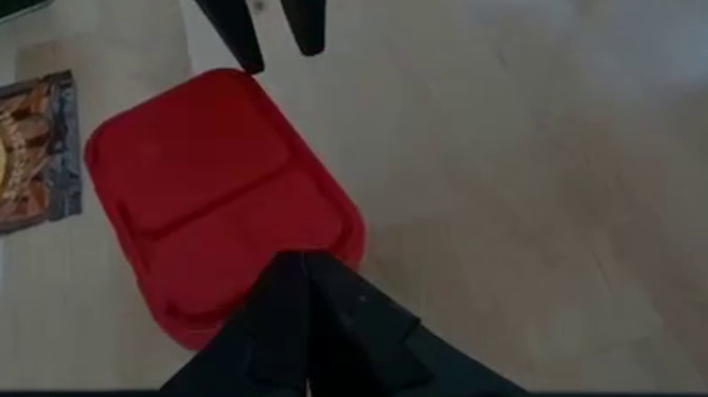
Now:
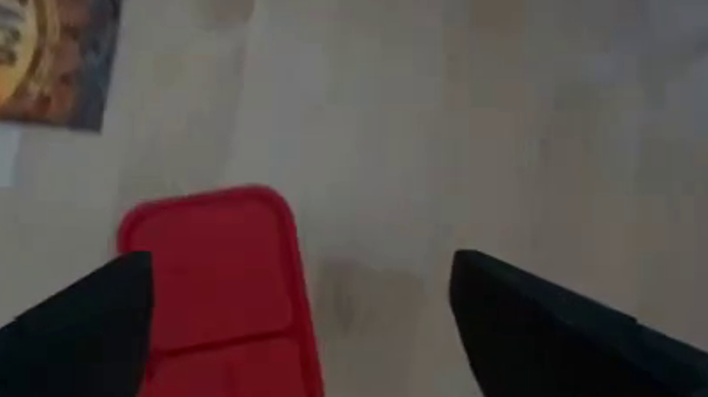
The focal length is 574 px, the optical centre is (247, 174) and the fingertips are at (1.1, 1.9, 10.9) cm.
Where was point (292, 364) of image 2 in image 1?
[308, 191]
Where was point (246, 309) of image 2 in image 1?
[237, 161]
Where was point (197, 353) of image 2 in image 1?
[196, 219]
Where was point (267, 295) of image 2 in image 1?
[257, 144]
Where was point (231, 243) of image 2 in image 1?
[202, 117]
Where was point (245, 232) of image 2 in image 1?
[216, 106]
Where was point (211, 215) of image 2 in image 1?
[175, 103]
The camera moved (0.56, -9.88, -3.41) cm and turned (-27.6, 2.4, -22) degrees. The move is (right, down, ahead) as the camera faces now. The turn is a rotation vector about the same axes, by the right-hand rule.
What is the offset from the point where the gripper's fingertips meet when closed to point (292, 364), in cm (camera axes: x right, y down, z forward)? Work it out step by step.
Same point in image 1: (308, 191)
Lens distortion: small
Without the rotation = (308, 191) rotated by (27.6, -2.4, 22) degrees = (334, -76)
Disparity in y = -76 − 364 = -440 px
Pixels from centre = -76 − 174 = -250 px
Depth = (focal length × move down − pixels from centre × move ahead) ÷ disparity = (574 × (-9.88) − (-250) × (-3.41)) ÷ (-440) = (-5671.12 − 852.5) ÷ (-440) = -6523.62 ÷ (-440) = 14.8 cm
Right of the camera = (x − centre x) × depth ÷ focal length = (292 − 247) × 14.8 ÷ 574 = 1.2 cm
Down from the camera = (y − centre y) × depth ÷ focal length = (364 − 174) × 14.8 ÷ 574 = 4.9 cm
Offset = (right, down, depth) − fingertips = (1.2, 4.9, 14.8) − (1.1, 1.9, 10.9) = (0.1, 3.0, 3.9) cm
Would closing now pinch that exact spot? no
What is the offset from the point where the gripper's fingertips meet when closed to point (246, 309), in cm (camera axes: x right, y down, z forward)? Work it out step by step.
Same point in image 1: (237, 161)
Lens distortion: small
Without the rotation = (237, 161) rotated by (27.6, -2.4, 22) degrees = (275, -144)
Disparity in y = -144 − 309 = -453 px
Pixels from centre = -144 − 174 = -318 px
Depth = (focal length × move down − pixels from centre × move ahead) ÷ disparity = (574 × (-9.88) − (-318) × (-3.41)) ÷ (-453) = (-5671.12 − 1084.38) ÷ (-453) = -6755.5 ÷ (-453) = 14.9 cm
Right of the camera = (x − centre x) × depth ÷ focal length = (246 − 247) × 14.9 ÷ 574 = 0.0 cm
Down from the camera = (y − centre y) × depth ÷ focal length = (309 − 174) × 14.9 ÷ 574 = 3.5 cm
Offset = (right, down, depth) − fingertips = (0.0, 3.5, 14.9) − (1.1, 1.9, 10.9) = (-1.1, 1.6, 4.0) cm
Would closing now pinch that exact spot? no
